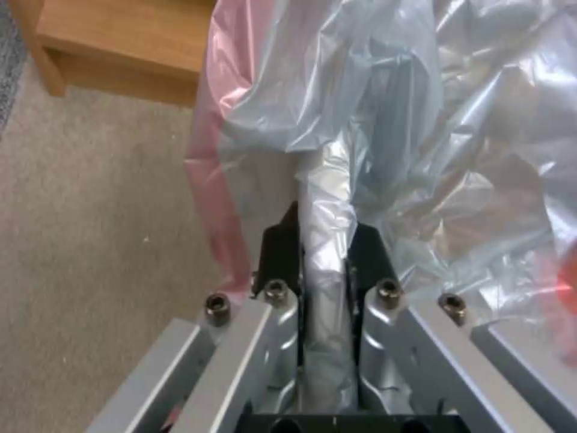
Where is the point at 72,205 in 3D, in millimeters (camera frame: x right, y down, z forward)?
(-233, -10, 310)

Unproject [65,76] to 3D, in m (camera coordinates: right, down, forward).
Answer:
(-0.253, -0.119, 0.328)

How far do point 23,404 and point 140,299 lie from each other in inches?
4.31

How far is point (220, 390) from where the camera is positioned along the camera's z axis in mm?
64

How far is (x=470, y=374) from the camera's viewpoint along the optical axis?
0.205 ft

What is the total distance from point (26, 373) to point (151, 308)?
10.8 centimetres

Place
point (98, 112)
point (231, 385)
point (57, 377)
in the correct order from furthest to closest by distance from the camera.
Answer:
point (98, 112), point (57, 377), point (231, 385)

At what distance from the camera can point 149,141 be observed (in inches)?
13.90

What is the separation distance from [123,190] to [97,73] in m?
0.103

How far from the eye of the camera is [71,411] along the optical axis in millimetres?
265

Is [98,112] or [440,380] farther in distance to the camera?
[98,112]

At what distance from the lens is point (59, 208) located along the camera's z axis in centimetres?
30.6

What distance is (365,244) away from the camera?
0.366 ft

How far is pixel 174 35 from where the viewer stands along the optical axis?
0.327 metres

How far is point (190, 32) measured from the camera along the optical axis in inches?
13.16

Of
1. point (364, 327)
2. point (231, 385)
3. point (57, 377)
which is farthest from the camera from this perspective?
point (57, 377)

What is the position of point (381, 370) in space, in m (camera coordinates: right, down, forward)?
(0.029, 0.036, 0.093)

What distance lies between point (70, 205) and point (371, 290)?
339mm

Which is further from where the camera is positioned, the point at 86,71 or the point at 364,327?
the point at 86,71

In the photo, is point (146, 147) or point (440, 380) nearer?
point (440, 380)

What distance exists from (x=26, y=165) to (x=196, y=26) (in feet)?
0.698

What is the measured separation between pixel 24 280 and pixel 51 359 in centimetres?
6.5

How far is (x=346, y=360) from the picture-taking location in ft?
0.324
